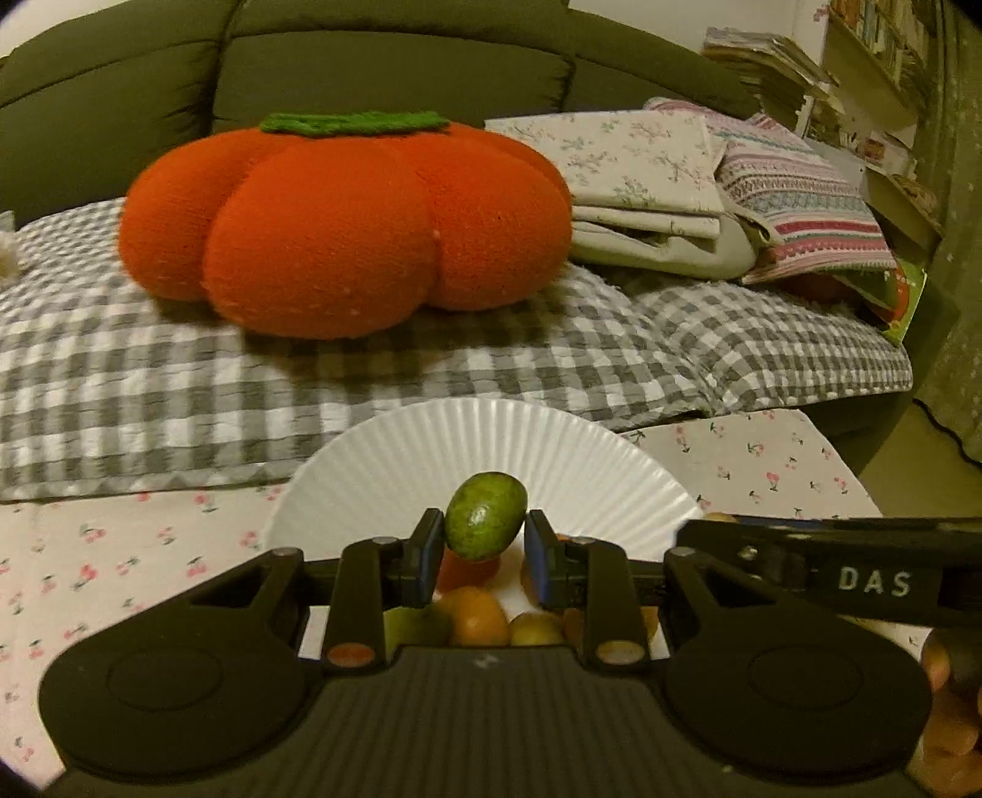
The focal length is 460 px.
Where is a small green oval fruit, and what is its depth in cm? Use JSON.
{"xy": [485, 514], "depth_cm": 14.5}
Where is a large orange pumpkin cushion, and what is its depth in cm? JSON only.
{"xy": [301, 236], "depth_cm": 19.7}
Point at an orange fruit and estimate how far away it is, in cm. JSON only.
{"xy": [479, 622], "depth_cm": 16.6}
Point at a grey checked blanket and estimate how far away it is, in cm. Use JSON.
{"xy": [124, 391], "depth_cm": 20.4}
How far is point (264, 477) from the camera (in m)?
0.23
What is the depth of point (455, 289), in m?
0.26
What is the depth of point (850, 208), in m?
0.44
